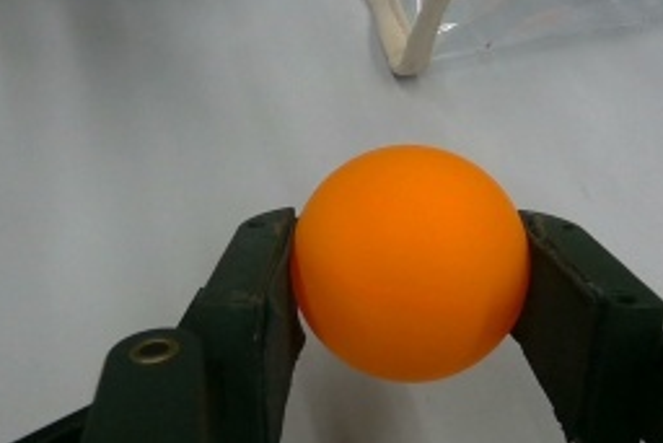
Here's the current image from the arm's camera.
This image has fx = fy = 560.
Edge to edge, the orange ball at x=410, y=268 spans 3.3 cm.
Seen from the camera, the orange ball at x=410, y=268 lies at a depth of 7.2 cm.
